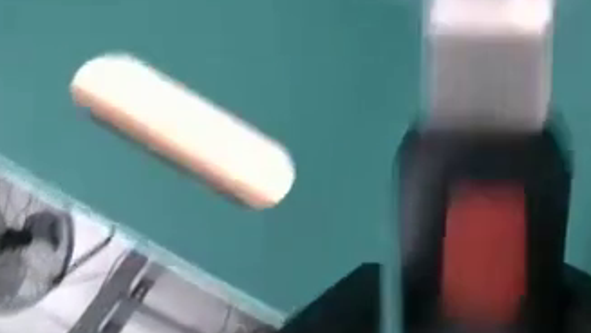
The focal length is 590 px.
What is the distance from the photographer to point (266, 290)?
0.157 meters

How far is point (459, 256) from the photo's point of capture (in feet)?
0.271

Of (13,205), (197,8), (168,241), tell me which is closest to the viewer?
(168,241)

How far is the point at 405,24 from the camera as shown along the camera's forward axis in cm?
19.3

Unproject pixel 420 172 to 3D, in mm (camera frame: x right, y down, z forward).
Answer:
(18, 1, 84)

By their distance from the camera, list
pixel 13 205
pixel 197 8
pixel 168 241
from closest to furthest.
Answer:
pixel 168 241 < pixel 197 8 < pixel 13 205

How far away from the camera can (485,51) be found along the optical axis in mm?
82

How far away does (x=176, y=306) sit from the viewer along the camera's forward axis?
2.661 metres

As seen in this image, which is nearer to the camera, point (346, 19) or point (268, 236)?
point (268, 236)

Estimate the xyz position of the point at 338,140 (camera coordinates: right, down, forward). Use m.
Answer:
(0.013, -0.008, 0.175)

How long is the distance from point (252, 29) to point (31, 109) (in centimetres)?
6.3

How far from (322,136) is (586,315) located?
10.9 cm

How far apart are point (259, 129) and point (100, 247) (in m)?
2.795

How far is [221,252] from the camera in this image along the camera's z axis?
15.9 centimetres

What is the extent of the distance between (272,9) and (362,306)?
0.124 metres

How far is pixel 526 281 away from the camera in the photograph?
0.081 m

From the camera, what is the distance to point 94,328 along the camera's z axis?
259.7 centimetres

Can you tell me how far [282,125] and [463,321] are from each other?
10.1 cm

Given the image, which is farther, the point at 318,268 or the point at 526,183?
the point at 318,268

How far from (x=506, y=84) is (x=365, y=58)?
107 millimetres

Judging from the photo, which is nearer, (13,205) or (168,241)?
(168,241)

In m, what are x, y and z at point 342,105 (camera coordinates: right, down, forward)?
(0.015, -0.018, 0.180)

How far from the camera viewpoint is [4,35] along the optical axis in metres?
0.165
